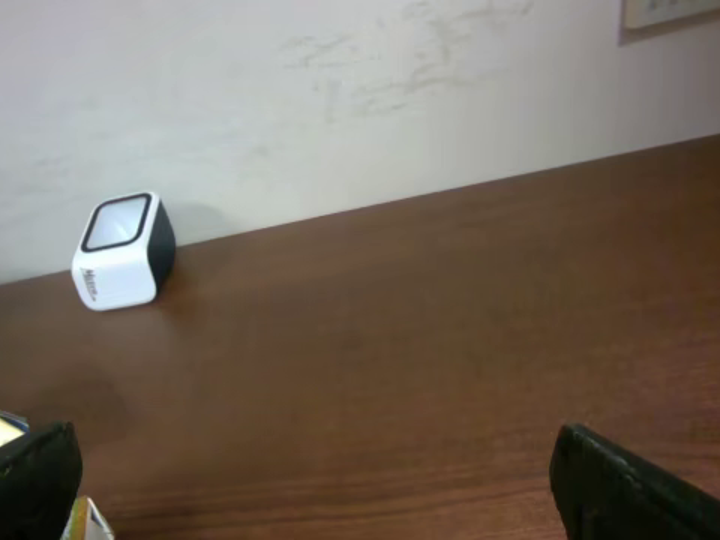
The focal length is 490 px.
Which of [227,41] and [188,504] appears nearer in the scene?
[188,504]

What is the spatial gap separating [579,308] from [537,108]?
11.65 inches

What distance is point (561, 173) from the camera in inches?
23.48

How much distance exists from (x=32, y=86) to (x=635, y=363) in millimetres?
644

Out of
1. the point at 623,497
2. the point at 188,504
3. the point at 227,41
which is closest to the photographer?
the point at 623,497

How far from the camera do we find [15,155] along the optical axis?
1.829 feet

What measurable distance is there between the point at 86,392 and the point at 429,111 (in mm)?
463

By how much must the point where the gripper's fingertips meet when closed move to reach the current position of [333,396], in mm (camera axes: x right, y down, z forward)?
(-10, 55, 251)

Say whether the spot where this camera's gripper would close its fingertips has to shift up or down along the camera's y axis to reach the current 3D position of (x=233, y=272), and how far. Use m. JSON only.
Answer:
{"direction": "up", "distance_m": 0.032}

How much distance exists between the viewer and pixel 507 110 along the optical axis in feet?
1.90

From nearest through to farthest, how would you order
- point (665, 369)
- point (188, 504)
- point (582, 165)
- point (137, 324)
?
point (188, 504)
point (665, 369)
point (137, 324)
point (582, 165)

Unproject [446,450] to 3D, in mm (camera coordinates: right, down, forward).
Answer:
(50, 106, 292)

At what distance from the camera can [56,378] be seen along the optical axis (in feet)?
1.39

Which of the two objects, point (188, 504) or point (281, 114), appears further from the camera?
point (281, 114)

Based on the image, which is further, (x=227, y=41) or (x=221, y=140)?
(x=221, y=140)

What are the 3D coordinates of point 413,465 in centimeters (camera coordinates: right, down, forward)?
(3.0, 11.4, 28.7)

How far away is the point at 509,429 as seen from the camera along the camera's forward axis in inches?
11.71

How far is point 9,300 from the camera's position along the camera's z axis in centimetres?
58.8

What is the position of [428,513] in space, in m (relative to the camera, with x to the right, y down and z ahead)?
(0.035, 0.128, 0.260)

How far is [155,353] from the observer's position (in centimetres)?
43.1

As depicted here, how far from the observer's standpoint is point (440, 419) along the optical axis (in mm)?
313

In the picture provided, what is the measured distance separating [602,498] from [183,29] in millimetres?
569

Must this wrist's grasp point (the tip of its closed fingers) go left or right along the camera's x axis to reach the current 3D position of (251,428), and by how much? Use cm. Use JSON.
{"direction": "left", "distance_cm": 6.6}

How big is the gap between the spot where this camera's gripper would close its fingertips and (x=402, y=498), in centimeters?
19.9

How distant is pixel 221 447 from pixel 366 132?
15.59 inches

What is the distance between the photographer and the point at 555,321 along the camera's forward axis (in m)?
0.37

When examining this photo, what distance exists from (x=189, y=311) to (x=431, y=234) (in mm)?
265
